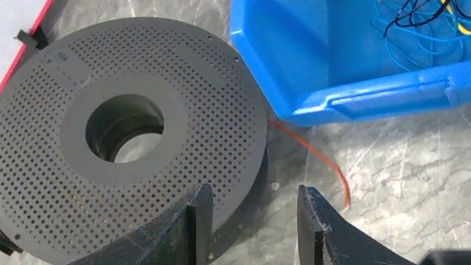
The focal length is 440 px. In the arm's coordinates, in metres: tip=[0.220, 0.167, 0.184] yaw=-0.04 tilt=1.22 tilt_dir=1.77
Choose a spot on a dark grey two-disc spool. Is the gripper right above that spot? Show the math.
Dark grey two-disc spool: pixel (140, 75)
Spot straight below the gripper: (409, 233)
Gap right in the image ≈ -0.153 m
Gap up in the image ≈ 0.111 m
Image right, in the arm's axes = (cos(yaw), sin(yaw)) = (cos(-0.04), sin(-0.04)) = (0.999, -0.040)
Image up, in the arm's axes = (-sin(yaw), cos(yaw)) = (0.040, 0.999)
Move = gap right × image right + gap up × image up = -0.153 × (0.999, -0.040) + 0.111 × (0.040, 0.999) = (-0.148, 0.117) m
New position = tip + move = (0.220, 0.167) + (-0.148, 0.117) = (0.072, 0.284) m
Distance to move = √((-0.148)² + 0.117²) = 0.189 m
Lined up (within 0.02 m)? 0.189 ≥ 0.02, so no
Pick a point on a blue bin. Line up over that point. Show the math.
Blue bin: pixel (299, 29)
Spot straight below the gripper: (409, 233)
Gap right in the image ≈ -0.052 m
Gap up in the image ≈ 0.144 m
Image right, in the arm's axes = (cos(yaw), sin(yaw)) = (cos(-0.04), sin(-0.04)) = (0.999, -0.040)
Image up, in the arm's axes = (-sin(yaw), cos(yaw)) = (0.040, 0.999)
Move = gap right × image right + gap up × image up = -0.052 × (0.999, -0.040) + 0.144 × (0.040, 0.999) = (-0.046, 0.146) m
New position = tip + move = (0.220, 0.167) + (-0.046, 0.146) = (0.174, 0.313) m
Distance to move = √((-0.046)² + 0.146²) = 0.153 m
Lined up already (within 0.02 m)? 0.153 ≥ 0.02, so no
